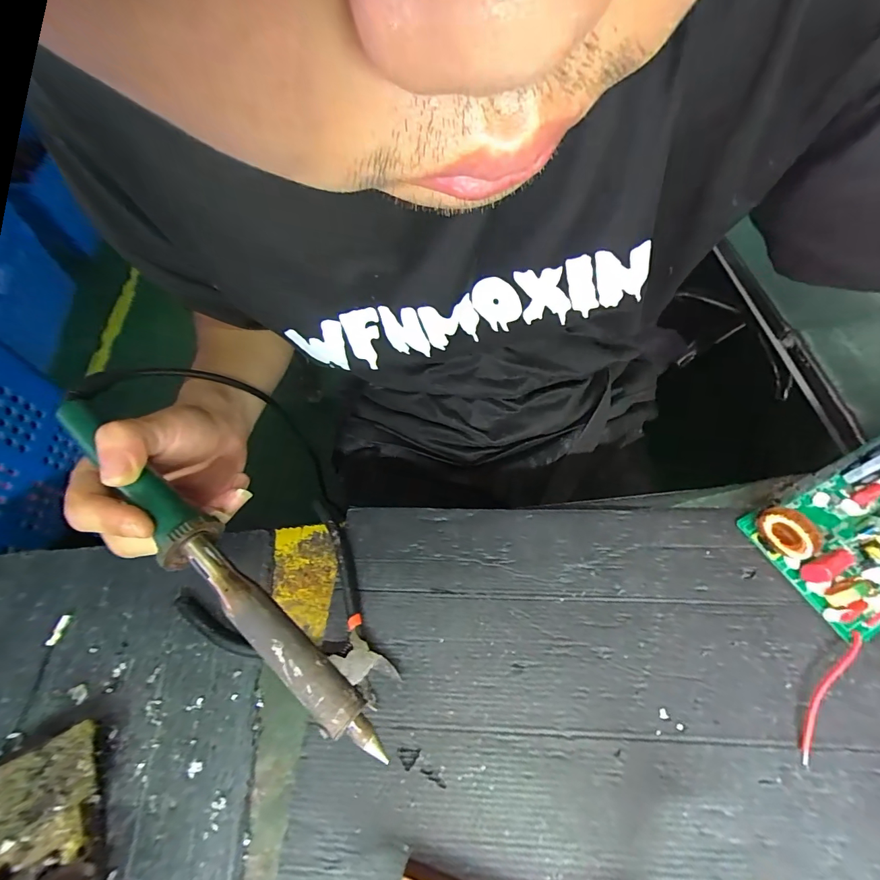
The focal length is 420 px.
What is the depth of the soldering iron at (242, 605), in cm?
21.9
